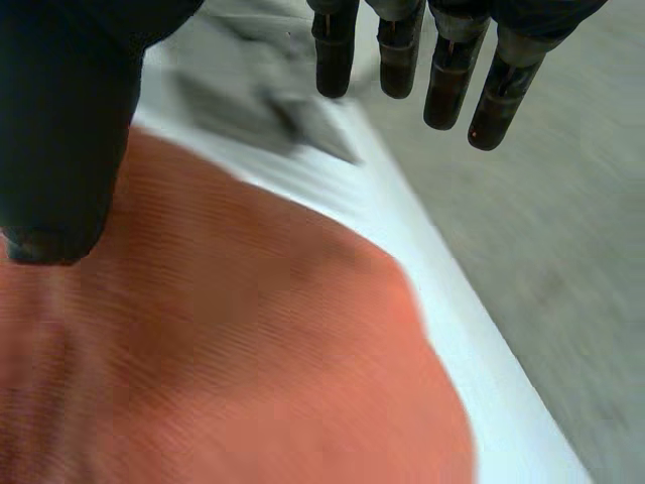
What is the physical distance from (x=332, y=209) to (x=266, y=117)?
0.407 ft

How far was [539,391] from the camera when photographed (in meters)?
0.592

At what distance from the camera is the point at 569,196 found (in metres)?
0.611

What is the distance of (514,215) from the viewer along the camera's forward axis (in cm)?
65.8

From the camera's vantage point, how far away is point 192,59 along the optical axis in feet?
1.316

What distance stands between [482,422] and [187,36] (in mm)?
494

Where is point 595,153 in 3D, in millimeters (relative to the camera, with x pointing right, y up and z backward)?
(421, 129, -599)

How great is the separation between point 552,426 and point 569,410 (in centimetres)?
4.2

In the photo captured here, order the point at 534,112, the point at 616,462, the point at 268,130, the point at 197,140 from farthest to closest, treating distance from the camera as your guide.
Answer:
1. the point at 534,112
2. the point at 616,462
3. the point at 268,130
4. the point at 197,140

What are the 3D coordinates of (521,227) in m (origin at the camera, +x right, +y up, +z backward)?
(0.332, 0.019, -0.648)

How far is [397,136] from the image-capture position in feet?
2.714

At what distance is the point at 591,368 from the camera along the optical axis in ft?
1.837

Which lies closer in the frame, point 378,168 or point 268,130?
point 268,130

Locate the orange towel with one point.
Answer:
(251, 354)

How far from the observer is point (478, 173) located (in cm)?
70.8

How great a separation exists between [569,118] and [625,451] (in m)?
0.486

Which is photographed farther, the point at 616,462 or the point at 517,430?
the point at 616,462

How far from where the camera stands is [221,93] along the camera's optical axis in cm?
39.7
